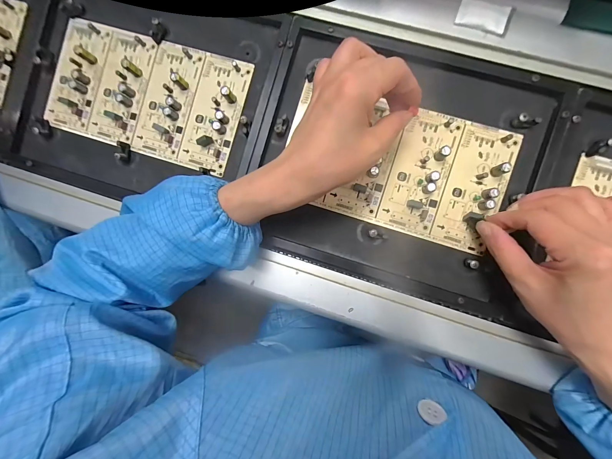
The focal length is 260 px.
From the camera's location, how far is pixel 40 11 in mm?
308

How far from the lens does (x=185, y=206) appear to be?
7.61 inches

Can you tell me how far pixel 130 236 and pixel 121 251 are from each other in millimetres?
14

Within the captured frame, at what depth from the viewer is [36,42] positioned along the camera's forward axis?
30.2 centimetres

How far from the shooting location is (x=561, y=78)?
0.251 m

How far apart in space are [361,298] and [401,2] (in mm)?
300

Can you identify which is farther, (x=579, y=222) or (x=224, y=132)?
(x=224, y=132)

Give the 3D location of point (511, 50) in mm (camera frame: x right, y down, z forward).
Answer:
(198, -173, 255)

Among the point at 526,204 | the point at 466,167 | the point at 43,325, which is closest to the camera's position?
the point at 43,325

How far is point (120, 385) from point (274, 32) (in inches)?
13.36

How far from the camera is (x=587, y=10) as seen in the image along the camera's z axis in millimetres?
246

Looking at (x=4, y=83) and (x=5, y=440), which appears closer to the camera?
(x=5, y=440)

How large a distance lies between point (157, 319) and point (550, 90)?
1.407ft

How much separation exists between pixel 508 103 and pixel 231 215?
11.35 inches

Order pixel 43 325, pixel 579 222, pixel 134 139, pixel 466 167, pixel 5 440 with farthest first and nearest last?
1. pixel 134 139
2. pixel 466 167
3. pixel 579 222
4. pixel 43 325
5. pixel 5 440

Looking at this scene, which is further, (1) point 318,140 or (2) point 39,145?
(2) point 39,145

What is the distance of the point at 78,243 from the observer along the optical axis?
0.703ft

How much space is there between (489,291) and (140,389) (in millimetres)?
306

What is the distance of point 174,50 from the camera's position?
296 mm

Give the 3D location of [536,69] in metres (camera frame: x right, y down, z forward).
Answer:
(0.221, -0.154, 0.253)

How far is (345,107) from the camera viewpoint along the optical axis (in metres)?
0.175

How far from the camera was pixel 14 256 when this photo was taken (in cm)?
30.4

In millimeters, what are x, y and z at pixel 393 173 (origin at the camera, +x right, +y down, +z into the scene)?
(92, -58, 276)
